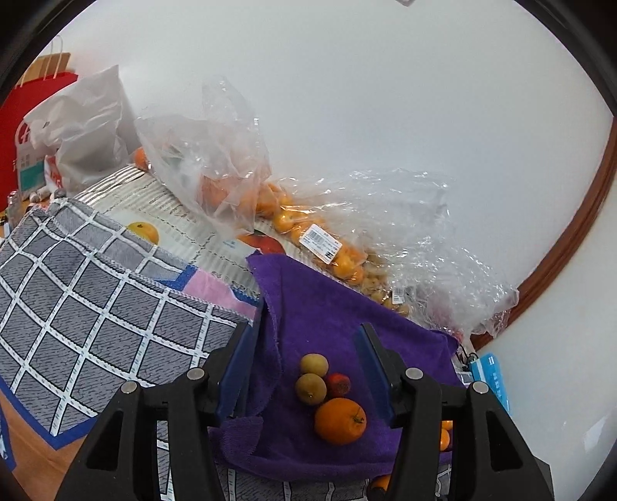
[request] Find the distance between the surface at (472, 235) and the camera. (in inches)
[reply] I'd say 17 inches.
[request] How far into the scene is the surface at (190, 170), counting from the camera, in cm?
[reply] 24 centimetres or so.
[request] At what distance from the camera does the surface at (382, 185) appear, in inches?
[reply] 13 inches or so.
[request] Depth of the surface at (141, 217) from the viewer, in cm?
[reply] The surface at (141, 217) sits about 21 centimetres away.
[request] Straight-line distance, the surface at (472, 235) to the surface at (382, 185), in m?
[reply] Just about 0.29 metres.
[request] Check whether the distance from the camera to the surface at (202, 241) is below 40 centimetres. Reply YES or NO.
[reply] YES
